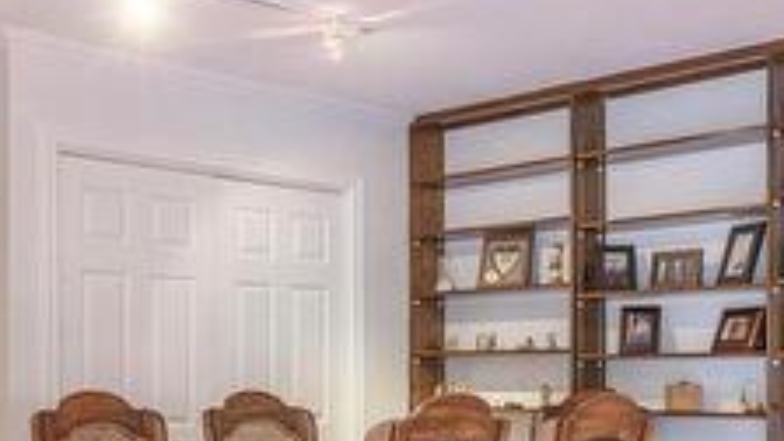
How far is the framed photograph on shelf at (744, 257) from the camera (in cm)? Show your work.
Edge pixels: (749, 222), (735, 283)
Actual size ≈ 24.0 cm
Size in the image = √((749 − 735)² + (283 − 222)²) = 63 px
Focal length ≈ 1240 px
Depth = focal length × actual size ÷ size in the image = 1240 × 24.0 ÷ 63 = 472.4 cm
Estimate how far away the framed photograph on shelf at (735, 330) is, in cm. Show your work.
Edge pixels: (715, 330), (766, 330)
Actual size ≈ 19.7 cm
Size in the image = 766 − 715 = 51 px
Depth = focal length × actual size ÷ size in the image = 1240 × 19.7 ÷ 51 = 479.0 cm
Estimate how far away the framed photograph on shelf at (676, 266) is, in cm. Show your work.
Edge pixels: (649, 269), (704, 269)
Actual size ≈ 22.0 cm
Size in the image = 704 − 649 = 55 px
Depth = focal length × actual size ÷ size in the image = 1240 × 22.0 ÷ 55 = 496.0 cm
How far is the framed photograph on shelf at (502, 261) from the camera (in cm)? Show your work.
Edge pixels: (506, 227), (506, 289)
Actual size ≈ 27.8 cm
Size in the image = 289 − 227 = 62 px
Depth = focal length × actual size ÷ size in the image = 1240 × 27.8 ÷ 62 = 556.0 cm
